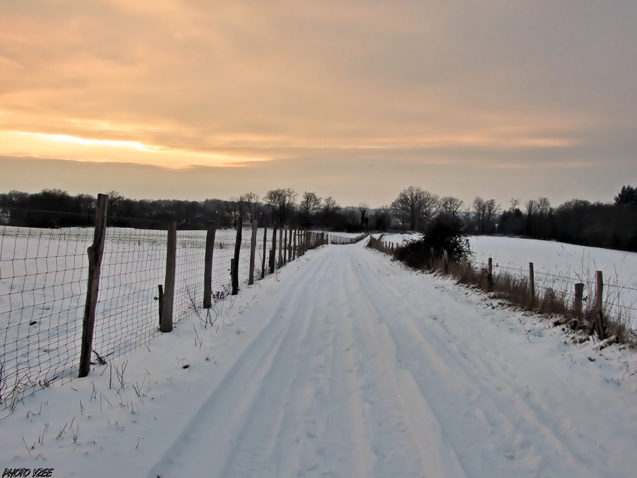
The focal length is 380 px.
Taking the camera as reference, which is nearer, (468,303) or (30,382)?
(30,382)

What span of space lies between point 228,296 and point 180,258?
11942 mm

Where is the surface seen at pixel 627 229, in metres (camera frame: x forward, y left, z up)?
(57.89, -46.86, 1.39)

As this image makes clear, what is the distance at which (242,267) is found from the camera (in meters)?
18.8

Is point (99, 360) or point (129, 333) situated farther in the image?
point (129, 333)

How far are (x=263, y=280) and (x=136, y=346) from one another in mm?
7479

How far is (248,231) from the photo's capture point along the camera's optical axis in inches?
2415

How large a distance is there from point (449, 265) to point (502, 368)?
8.99 metres

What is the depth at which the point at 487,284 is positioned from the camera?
1026 centimetres

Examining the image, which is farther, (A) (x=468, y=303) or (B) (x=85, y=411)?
(A) (x=468, y=303)

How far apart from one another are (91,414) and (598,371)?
19.0 feet

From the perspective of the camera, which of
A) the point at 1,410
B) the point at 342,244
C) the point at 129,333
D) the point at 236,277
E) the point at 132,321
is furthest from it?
the point at 342,244

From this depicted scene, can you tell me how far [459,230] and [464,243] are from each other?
0.63 m

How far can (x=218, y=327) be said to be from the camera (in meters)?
6.66

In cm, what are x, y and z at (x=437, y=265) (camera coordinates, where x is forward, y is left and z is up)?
(1552, -483, -107)

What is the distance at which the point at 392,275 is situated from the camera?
16862mm

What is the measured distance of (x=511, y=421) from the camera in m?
3.87

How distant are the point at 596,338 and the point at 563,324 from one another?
2.70ft

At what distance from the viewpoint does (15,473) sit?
267 centimetres

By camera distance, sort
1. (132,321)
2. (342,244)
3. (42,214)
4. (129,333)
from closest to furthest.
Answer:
(42,214)
(129,333)
(132,321)
(342,244)

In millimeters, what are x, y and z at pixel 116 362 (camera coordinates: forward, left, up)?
(4796, 2535, -1555)

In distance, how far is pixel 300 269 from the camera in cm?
1699

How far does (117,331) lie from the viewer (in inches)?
308
